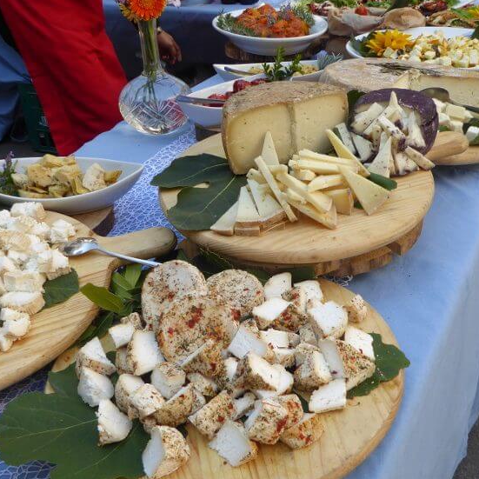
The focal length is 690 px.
Which of the glass vase and the cheese platter near (238, 417) is at the front, depth-wise?
cheese platter
Which of the green leaf garnish near (65, 438) and the wedge of cheese near (416, 79) is at the front, depth-wise?
green leaf garnish
Estimate the physical length of the glass vase from the picture. Answer in meters. Number only.
0.211
How far back from the lens is the white serving bowl near (449, 35), in meters? Number only.
1.552
